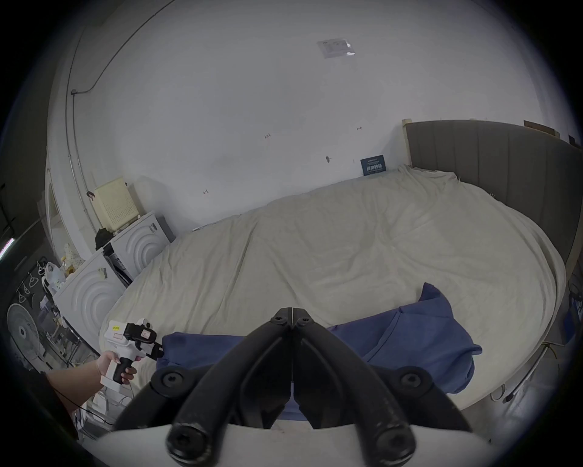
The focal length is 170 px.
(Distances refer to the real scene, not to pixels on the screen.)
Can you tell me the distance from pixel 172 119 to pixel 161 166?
42.6 centimetres

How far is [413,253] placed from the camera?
0.362 metres

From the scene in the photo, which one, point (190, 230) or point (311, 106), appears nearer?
point (311, 106)

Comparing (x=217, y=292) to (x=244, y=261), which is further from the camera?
(x=244, y=261)

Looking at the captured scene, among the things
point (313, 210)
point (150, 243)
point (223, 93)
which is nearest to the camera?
point (313, 210)

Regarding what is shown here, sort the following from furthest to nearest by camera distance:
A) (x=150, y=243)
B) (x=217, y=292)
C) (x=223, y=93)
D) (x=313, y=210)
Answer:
(x=150, y=243)
(x=223, y=93)
(x=313, y=210)
(x=217, y=292)

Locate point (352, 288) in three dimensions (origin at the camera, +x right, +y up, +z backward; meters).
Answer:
(0.135, -0.122, -0.357)

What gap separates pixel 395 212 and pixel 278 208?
0.654m

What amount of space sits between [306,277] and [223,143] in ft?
3.725

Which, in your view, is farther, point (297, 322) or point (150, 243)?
point (150, 243)

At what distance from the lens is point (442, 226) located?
37.9 centimetres

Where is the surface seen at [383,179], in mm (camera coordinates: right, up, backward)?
(527, 307, -863)

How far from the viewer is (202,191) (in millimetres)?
1275

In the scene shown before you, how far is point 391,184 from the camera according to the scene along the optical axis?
768 mm

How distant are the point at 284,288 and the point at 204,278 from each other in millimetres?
352

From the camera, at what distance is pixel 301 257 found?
519 mm

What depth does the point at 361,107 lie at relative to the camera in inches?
34.87

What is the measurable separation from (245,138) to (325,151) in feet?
1.847

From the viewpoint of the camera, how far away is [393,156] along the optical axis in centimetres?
101.1

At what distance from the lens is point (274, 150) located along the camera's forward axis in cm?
109.1

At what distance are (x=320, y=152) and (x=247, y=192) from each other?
1.985ft

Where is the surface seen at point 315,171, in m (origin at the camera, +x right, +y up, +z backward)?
(0.167, 0.431, -1.135)

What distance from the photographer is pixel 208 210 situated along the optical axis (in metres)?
1.356
